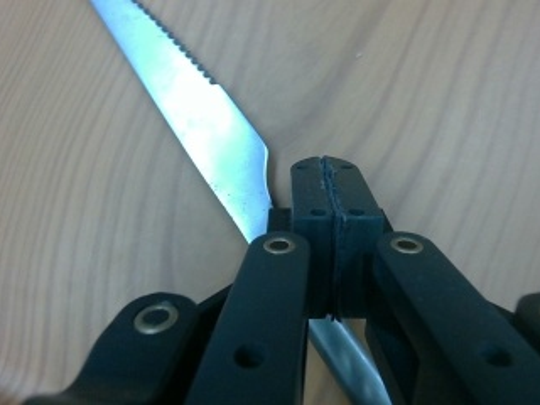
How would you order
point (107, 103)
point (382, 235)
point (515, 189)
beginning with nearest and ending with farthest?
point (382, 235) → point (515, 189) → point (107, 103)

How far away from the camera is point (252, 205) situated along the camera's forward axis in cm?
10.5

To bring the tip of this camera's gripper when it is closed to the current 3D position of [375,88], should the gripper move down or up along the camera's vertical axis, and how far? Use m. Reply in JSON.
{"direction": "up", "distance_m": 0.038}

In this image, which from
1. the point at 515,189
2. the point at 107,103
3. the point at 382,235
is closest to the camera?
the point at 382,235

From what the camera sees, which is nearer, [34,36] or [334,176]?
[334,176]

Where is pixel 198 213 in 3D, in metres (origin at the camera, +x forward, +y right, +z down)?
(0.116, -0.022, 0.003)

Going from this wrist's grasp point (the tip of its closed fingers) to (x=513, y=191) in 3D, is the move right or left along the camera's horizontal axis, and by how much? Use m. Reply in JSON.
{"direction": "right", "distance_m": 0.054}

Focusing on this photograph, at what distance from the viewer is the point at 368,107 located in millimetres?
112

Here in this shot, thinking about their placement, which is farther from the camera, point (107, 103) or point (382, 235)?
point (107, 103)

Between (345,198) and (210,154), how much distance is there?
0.051 meters

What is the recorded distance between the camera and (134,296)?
4.58 inches

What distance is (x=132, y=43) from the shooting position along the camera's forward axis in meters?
0.126

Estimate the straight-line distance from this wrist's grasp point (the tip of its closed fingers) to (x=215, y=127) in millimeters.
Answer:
44

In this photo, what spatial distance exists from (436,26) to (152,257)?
115 mm

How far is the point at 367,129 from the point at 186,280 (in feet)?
0.238

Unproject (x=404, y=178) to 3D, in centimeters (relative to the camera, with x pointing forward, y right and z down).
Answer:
(10.8, 4.1, -0.7)

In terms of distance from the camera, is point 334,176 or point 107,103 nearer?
point 334,176

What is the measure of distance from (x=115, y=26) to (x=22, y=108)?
0.042 metres

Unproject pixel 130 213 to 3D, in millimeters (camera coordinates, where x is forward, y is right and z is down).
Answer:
(120, -44, 3)

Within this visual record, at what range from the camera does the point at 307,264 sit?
0.068 m

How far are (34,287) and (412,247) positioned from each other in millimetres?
116

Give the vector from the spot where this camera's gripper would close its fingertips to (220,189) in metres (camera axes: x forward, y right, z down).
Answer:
(0.004, -0.033, -0.006)

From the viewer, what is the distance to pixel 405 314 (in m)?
0.060

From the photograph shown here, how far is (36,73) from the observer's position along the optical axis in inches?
5.14

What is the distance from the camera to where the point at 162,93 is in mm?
122

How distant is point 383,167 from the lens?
0.358ft
